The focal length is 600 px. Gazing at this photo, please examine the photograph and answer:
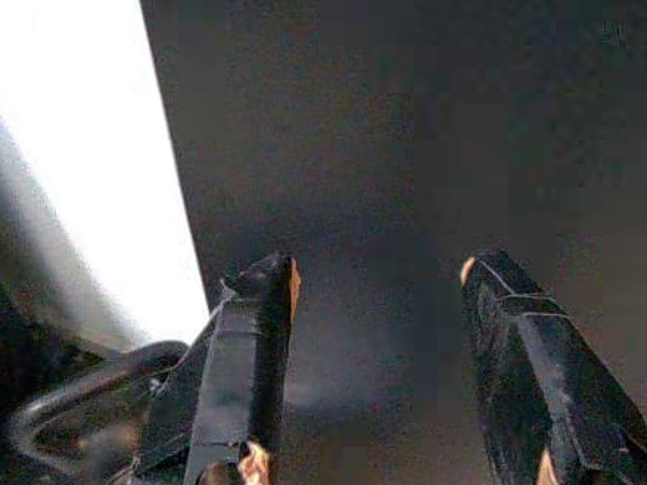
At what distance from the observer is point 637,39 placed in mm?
181

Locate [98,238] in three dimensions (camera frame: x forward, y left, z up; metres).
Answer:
(0.727, 0.276, 0.006)

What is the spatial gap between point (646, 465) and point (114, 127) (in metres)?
0.555

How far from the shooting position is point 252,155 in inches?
11.53

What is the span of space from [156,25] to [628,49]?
0.192 meters

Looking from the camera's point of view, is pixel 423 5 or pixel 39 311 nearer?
pixel 423 5

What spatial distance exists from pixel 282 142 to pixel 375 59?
0.225ft

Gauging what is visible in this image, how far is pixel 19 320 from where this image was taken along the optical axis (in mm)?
831

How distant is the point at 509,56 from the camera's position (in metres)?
0.204

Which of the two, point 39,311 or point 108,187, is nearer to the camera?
point 108,187

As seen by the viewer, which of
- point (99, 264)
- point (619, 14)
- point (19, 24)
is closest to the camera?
point (619, 14)

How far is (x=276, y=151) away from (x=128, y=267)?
1.690ft

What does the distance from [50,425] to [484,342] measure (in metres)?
0.738

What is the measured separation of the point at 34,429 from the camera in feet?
2.269

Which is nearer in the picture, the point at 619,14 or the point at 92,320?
the point at 619,14

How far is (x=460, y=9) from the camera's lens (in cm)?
20.0

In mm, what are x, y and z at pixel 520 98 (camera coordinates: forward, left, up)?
(213, -71, 52)

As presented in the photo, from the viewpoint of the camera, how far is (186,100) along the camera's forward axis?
0.946 feet

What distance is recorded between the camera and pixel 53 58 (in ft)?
1.713

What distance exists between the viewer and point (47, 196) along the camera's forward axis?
0.711 m

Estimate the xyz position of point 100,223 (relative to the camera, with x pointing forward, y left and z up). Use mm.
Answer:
(699, 262, 23)

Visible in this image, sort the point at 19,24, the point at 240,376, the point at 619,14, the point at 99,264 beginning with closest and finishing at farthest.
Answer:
1. the point at 240,376
2. the point at 619,14
3. the point at 19,24
4. the point at 99,264
